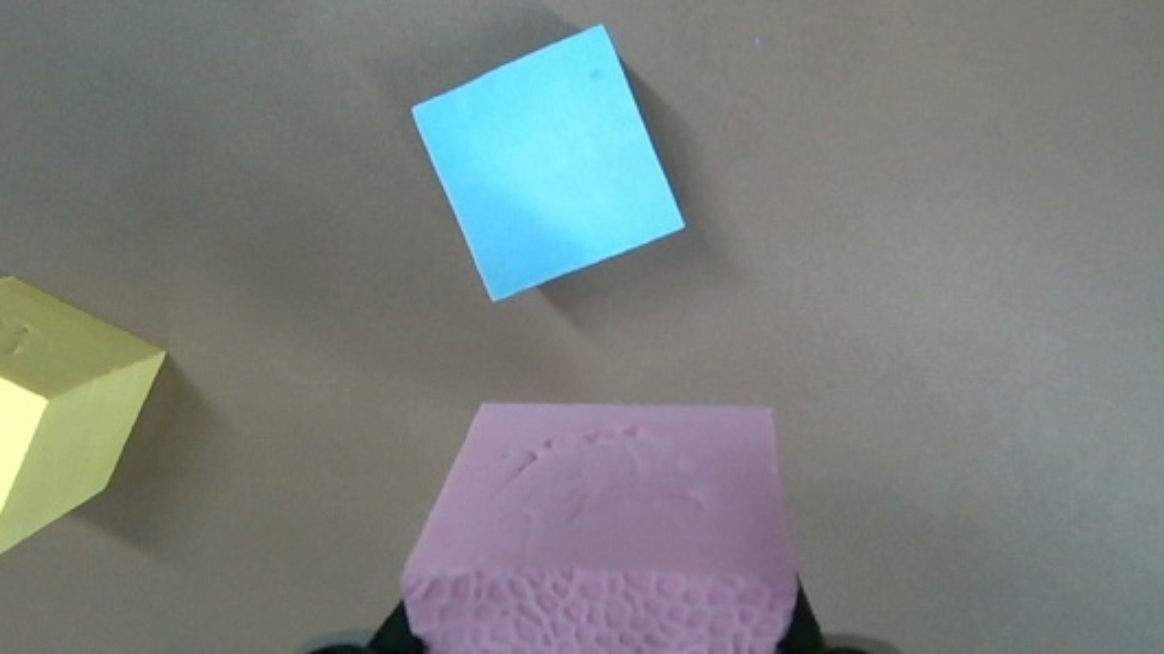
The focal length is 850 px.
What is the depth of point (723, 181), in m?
0.298
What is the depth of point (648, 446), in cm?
15.4
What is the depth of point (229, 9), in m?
0.287
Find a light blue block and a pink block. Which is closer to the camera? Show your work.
Light blue block: at (539, 148), depth ≈ 24.0 cm
Pink block: at (602, 565), depth ≈ 12.4 cm
Compare the depths: 12.4 < 24.0
Closer to the camera: pink block
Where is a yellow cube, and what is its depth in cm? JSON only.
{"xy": [51, 378], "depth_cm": 25.8}
